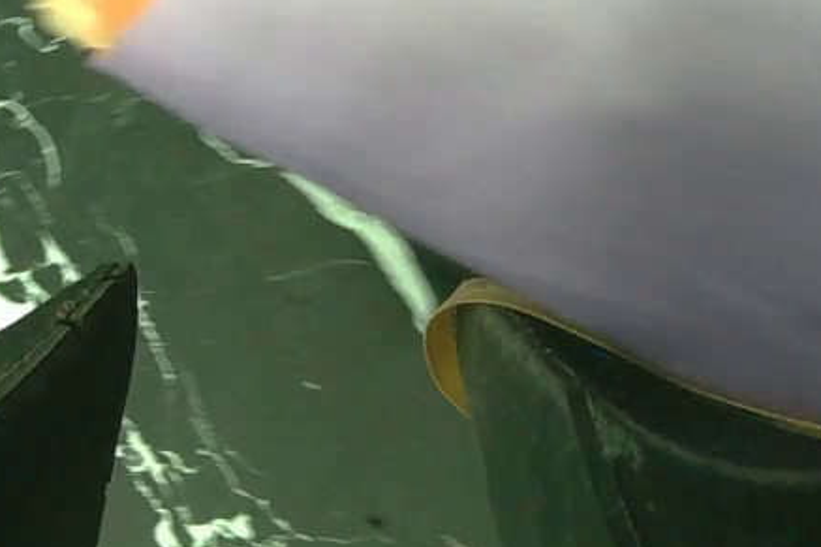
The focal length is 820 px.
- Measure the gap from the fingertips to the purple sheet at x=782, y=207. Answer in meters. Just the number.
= 0.092
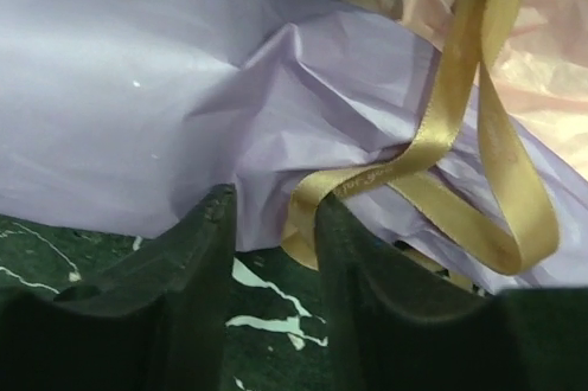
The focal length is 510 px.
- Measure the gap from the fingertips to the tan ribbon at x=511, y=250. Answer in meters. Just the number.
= 0.065
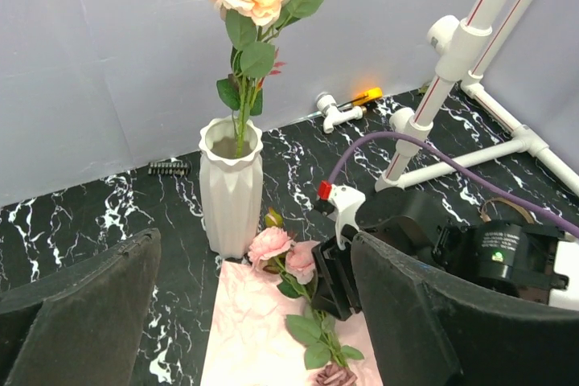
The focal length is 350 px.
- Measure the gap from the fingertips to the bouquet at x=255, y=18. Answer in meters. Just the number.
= 0.228
